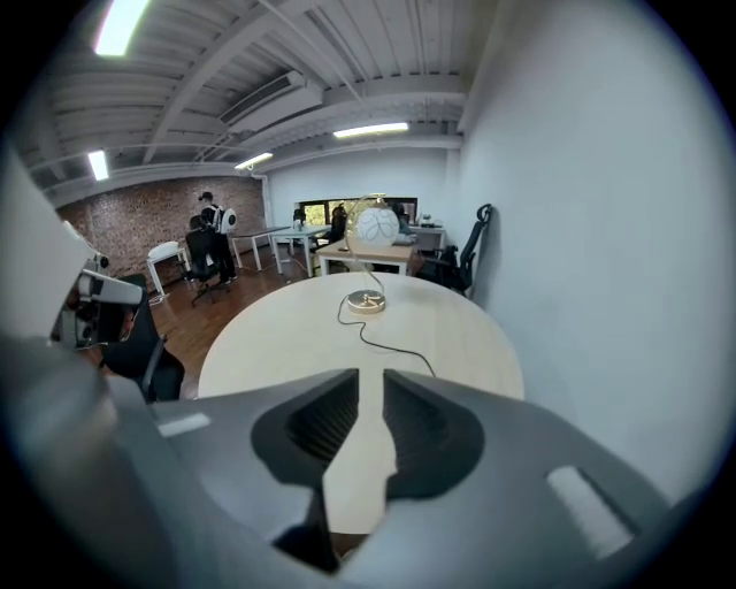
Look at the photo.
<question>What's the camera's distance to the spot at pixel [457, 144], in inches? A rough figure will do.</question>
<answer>Depth: 91 in.</answer>
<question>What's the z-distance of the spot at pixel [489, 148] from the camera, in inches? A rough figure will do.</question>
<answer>That's 48 in.</answer>
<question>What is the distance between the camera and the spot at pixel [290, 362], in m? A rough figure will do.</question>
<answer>It's about 0.41 m away.</answer>
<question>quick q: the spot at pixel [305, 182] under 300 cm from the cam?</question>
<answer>no</answer>
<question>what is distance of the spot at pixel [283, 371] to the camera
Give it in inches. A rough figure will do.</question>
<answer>I'd say 15 in.</answer>
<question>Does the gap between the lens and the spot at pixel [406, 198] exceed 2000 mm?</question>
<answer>yes</answer>
